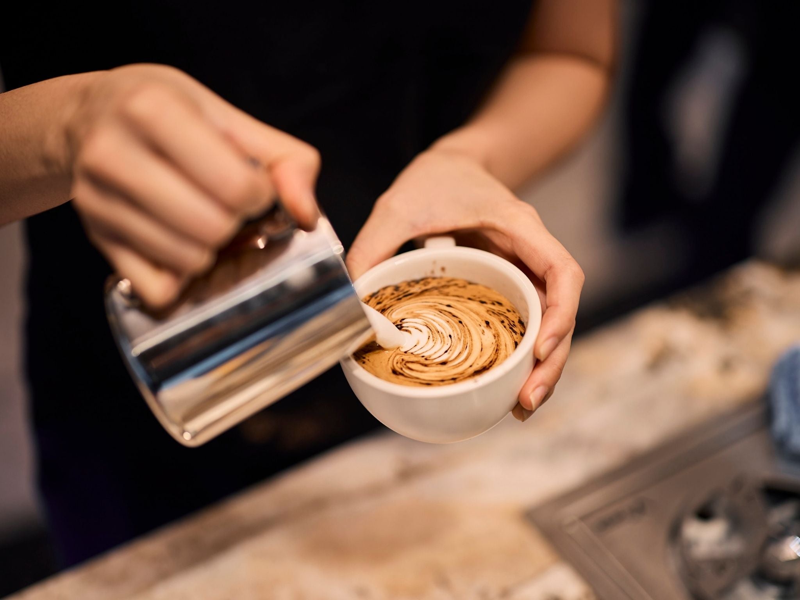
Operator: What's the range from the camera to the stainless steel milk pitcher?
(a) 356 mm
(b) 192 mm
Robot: a
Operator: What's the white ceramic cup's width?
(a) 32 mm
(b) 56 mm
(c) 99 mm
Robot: c
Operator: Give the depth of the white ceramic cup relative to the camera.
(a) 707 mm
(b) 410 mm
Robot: b
